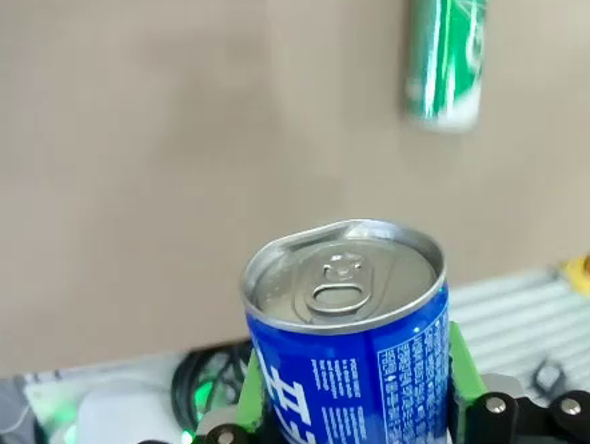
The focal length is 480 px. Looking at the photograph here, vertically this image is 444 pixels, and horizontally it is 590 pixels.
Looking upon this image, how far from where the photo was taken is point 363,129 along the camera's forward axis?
346 mm

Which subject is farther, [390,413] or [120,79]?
[120,79]

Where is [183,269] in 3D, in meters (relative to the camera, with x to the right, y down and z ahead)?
(-0.083, 0.035, 0.352)

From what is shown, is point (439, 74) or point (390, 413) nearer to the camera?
point (390, 413)

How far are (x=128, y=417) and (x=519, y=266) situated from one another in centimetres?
42.7

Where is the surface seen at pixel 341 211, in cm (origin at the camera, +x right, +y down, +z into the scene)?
(3.4, -0.8, 36.2)

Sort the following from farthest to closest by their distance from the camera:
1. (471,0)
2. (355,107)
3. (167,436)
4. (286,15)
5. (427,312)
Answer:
(167,436), (355,107), (286,15), (471,0), (427,312)

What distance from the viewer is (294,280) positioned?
0.387 ft

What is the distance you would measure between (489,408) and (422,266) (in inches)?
1.48

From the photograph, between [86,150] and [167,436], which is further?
[167,436]

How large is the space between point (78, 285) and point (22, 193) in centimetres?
8.0

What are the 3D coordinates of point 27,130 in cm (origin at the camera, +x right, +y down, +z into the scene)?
(-18.8, -6.3, 29.9)

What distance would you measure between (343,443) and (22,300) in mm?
319

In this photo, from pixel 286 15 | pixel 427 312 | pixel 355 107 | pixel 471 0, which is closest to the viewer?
pixel 427 312

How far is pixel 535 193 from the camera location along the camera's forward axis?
392 mm

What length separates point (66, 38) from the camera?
286 millimetres

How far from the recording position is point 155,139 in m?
0.320

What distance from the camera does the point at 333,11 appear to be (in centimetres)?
31.4

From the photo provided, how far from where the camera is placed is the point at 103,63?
29.7 centimetres

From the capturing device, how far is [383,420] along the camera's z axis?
10.4 centimetres

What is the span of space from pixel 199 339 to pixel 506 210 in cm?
27.9

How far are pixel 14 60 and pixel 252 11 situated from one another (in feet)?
0.557

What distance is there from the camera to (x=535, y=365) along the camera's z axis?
25.18 inches
